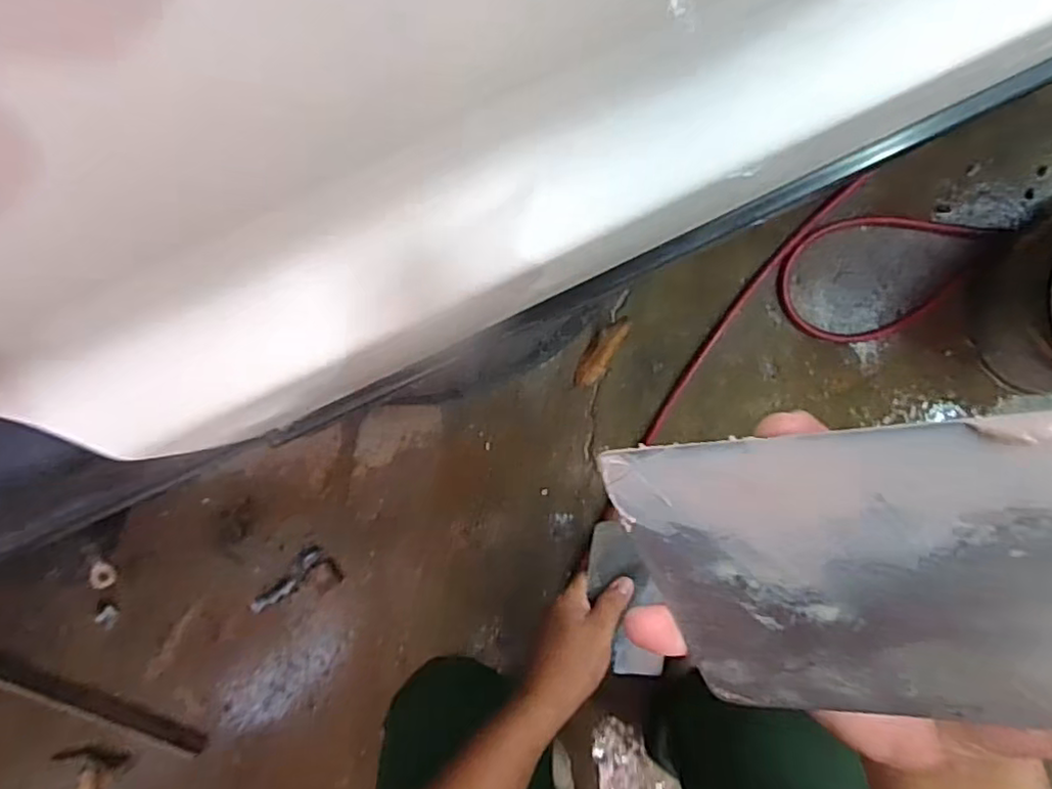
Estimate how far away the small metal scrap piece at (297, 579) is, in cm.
103.5
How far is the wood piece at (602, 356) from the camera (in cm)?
95.0
